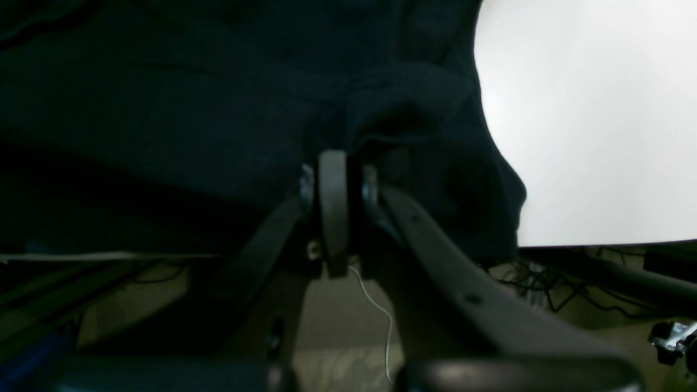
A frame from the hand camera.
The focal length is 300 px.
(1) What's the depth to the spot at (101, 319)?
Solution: roughly 83.4 centimetres
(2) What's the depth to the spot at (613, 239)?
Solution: roughly 20.6 centimetres
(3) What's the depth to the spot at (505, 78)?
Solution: roughly 18.5 centimetres
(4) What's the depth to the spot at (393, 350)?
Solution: roughly 97.2 centimetres
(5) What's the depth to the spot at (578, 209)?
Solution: roughly 19.9 centimetres
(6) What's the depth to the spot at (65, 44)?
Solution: roughly 13.6 centimetres
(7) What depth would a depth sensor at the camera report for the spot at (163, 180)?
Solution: roughly 13.9 centimetres
